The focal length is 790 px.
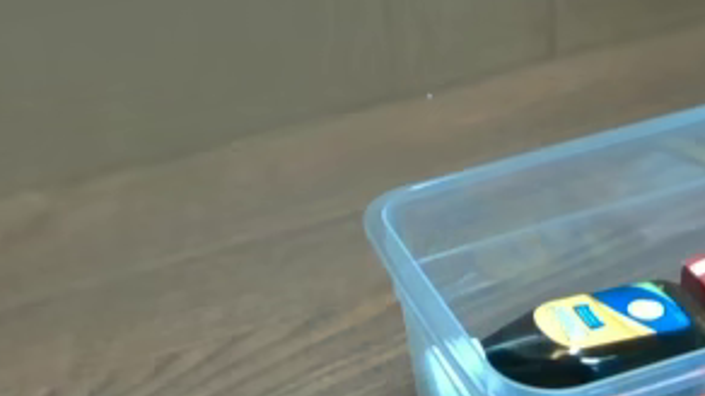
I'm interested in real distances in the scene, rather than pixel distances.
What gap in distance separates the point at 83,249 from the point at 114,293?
66 mm

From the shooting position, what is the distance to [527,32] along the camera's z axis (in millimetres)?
664

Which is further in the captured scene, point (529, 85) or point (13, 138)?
point (529, 85)

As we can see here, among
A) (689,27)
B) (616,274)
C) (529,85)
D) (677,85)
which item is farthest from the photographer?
(689,27)

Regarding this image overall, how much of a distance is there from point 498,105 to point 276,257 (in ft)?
0.799

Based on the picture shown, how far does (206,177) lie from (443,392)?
1.080ft

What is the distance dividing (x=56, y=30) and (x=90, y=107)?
0.203 feet

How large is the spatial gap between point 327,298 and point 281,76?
0.811 ft

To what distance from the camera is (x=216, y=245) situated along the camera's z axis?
1.594 ft

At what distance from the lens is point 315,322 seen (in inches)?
15.90

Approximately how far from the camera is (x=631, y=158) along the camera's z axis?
33.1 centimetres

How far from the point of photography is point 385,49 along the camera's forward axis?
632 mm

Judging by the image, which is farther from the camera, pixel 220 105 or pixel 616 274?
pixel 220 105

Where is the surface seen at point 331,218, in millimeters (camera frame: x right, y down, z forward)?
(-14, 13, 494)

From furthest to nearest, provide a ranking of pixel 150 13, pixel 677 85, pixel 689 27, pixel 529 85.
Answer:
pixel 689 27 > pixel 529 85 > pixel 677 85 > pixel 150 13

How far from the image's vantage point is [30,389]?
384 millimetres

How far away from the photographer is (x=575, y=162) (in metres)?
0.323

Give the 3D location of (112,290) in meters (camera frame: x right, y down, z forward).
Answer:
(-0.141, 0.055, 0.453)

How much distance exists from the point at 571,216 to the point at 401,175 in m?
0.209

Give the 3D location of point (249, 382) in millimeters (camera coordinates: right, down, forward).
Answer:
(-49, 88, 370)

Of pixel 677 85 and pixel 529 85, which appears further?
pixel 529 85

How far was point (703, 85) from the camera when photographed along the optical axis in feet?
1.948

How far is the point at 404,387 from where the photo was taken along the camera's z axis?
0.354 metres
